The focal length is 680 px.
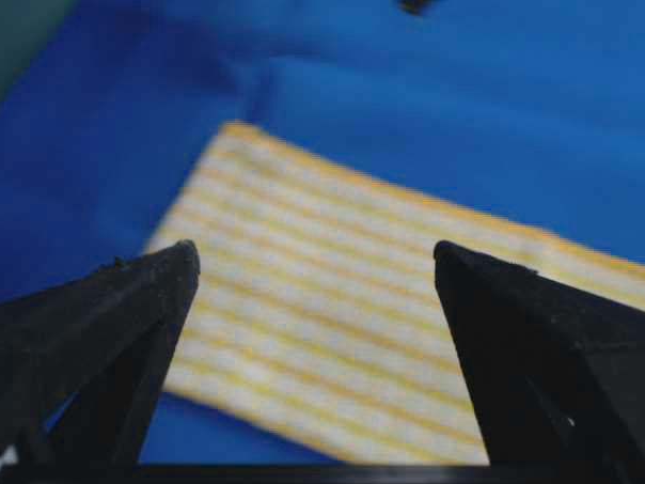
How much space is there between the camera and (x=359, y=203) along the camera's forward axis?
34.2 centimetres

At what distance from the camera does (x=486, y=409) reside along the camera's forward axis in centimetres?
13.3

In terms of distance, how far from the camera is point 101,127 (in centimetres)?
36.3

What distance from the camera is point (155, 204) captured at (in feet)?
1.11

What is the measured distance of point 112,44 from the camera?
39.5 cm

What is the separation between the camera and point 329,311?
1.024ft

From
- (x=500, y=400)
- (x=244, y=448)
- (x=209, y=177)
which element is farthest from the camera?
(x=209, y=177)

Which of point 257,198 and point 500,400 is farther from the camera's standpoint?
point 257,198

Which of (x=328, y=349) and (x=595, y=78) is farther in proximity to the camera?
(x=595, y=78)

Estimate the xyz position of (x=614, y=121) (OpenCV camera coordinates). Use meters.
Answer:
(0.161, -0.066, 0.375)

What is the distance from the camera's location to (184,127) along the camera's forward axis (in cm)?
36.5

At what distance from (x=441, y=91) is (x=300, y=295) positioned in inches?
5.92

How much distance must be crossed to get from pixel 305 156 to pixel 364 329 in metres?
0.10

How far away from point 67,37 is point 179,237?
160 mm

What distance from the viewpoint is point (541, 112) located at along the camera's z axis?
0.38 metres

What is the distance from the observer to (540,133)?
14.54 inches

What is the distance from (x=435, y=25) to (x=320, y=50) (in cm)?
7.3

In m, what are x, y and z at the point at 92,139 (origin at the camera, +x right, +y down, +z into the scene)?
(-0.123, -0.055, 0.359)

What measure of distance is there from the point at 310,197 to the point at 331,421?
0.11m

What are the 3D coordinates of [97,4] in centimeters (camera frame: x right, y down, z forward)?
(-13.8, -14.6, 41.1)

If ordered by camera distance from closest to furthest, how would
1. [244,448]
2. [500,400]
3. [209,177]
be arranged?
[500,400] → [244,448] → [209,177]

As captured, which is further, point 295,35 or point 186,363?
point 295,35

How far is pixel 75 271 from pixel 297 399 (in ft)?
0.40
